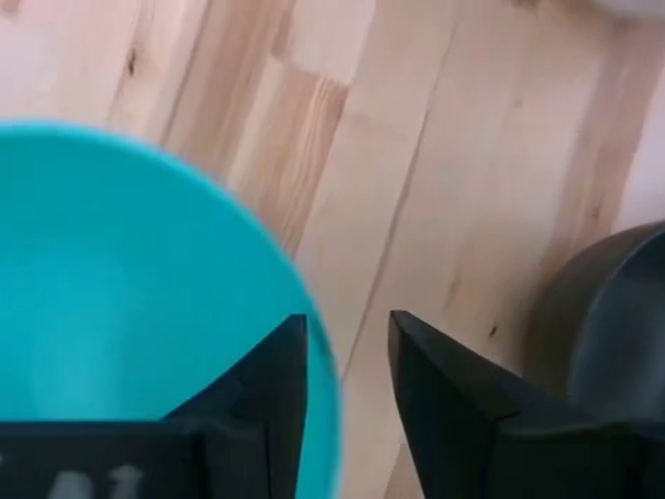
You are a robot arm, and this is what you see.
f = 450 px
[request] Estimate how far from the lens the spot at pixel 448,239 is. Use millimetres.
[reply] About 248 millimetres.
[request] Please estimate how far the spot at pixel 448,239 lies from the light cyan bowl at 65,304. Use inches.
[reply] Roughly 7.4 inches in a straight line.
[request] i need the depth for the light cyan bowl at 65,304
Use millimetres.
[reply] 178 millimetres.
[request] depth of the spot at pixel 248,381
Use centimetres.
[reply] Estimated at 6.8 centimetres.
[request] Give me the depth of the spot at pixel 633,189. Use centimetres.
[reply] 27.9 centimetres, roughly.
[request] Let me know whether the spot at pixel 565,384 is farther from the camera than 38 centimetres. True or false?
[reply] False.
